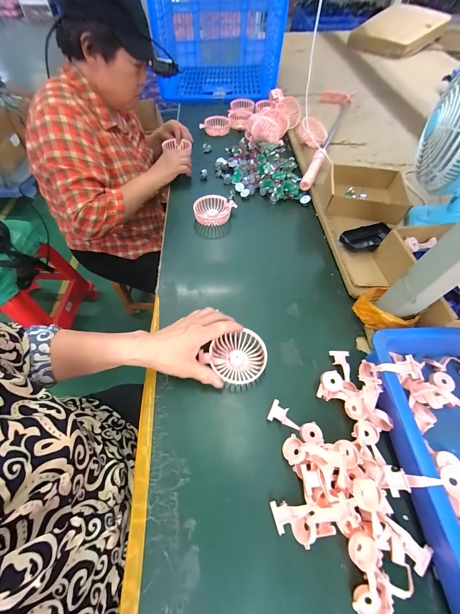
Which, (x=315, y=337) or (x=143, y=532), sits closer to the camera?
(x=143, y=532)

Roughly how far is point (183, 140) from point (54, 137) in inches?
14.41

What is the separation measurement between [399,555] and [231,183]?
731mm

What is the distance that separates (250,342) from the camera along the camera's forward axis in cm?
42.8

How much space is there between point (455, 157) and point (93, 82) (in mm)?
771

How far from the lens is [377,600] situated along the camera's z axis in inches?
11.77

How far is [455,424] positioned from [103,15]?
3.104 ft

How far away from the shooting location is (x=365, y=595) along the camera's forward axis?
11.79 inches

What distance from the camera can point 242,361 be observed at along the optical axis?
0.419m

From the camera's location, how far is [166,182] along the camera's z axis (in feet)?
2.125

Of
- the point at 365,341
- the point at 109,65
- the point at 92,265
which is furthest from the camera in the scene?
the point at 92,265

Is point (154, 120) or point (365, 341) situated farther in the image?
point (154, 120)

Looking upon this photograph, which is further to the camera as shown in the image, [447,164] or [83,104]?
[83,104]

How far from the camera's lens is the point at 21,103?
4.592 feet

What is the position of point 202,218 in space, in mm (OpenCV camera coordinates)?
(-68, -208, 564)

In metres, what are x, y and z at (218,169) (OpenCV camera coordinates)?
(-0.036, -0.395, 0.691)

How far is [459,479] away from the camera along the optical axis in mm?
300

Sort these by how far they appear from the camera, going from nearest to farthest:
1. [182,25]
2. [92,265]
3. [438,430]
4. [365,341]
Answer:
[438,430], [365,341], [92,265], [182,25]

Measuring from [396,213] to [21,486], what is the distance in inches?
28.59

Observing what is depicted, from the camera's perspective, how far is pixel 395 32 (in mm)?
1167

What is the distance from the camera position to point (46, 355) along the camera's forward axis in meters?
0.341

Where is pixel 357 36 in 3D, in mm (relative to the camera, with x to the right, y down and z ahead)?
(614, -1322, 1180)

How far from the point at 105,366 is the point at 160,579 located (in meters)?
0.250
